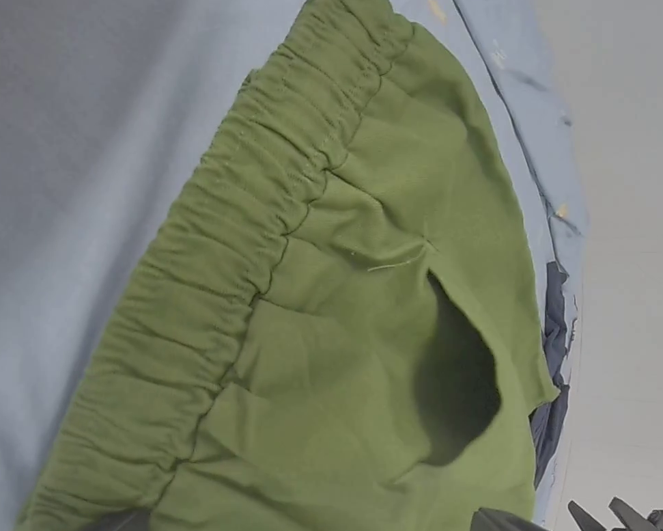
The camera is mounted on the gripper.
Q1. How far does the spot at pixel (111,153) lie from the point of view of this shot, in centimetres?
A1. About 8.9 centimetres.

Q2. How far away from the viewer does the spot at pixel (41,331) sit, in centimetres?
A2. 6.9 centimetres, roughly.

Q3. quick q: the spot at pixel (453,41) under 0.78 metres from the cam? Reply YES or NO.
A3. YES

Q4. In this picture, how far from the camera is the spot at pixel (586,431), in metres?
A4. It's roughly 0.791 metres from the lens.

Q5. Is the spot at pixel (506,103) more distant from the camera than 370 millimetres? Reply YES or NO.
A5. YES

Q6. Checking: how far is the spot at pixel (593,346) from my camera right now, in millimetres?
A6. About 935 millimetres.

